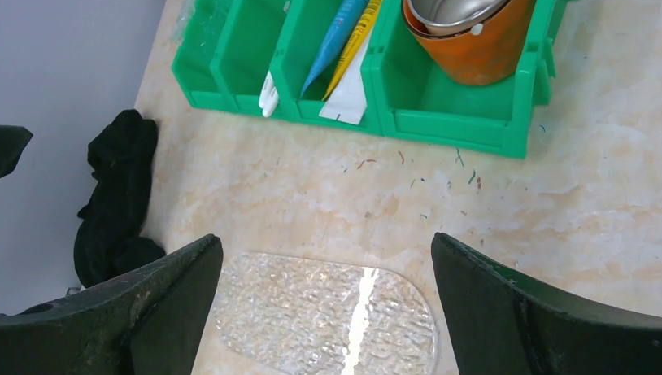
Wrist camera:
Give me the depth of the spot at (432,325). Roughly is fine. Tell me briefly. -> Approximately 29 centimetres.
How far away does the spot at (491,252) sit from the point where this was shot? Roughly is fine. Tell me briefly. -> It's about 27 centimetres away.
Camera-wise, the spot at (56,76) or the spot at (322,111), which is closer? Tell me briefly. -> The spot at (322,111), by the look of it.
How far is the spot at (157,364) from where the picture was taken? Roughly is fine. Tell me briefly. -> About 9 centimetres from the camera.
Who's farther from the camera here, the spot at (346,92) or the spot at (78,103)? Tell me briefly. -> I'd go with the spot at (78,103).
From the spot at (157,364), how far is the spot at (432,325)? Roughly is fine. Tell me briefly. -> Approximately 24 centimetres.
